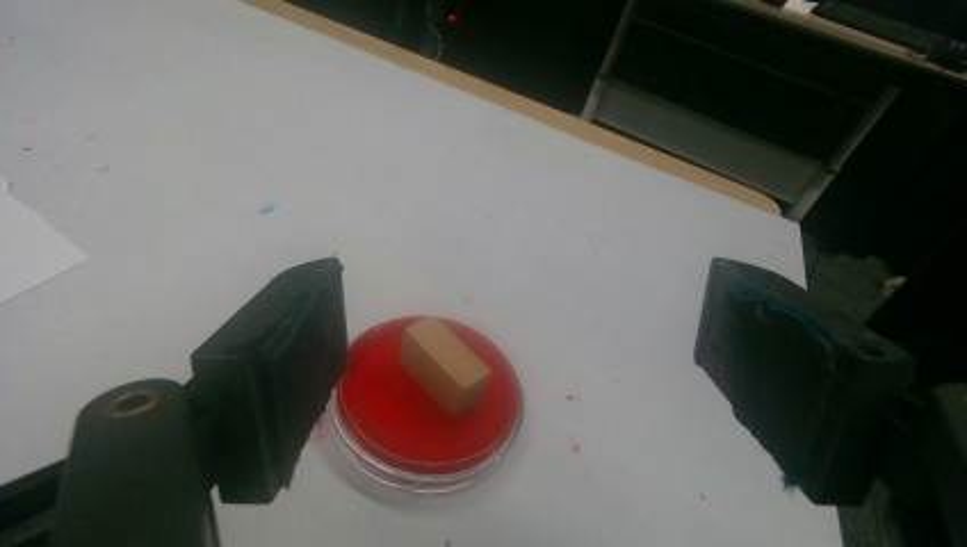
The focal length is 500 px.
Whats the length of the wooden block
Report lengths in centimetres. 4.1
Measure the straight-line distance from the red dish near (427, 411) to the wooden block near (443, 365). Report lengths in centimetres. 2.4
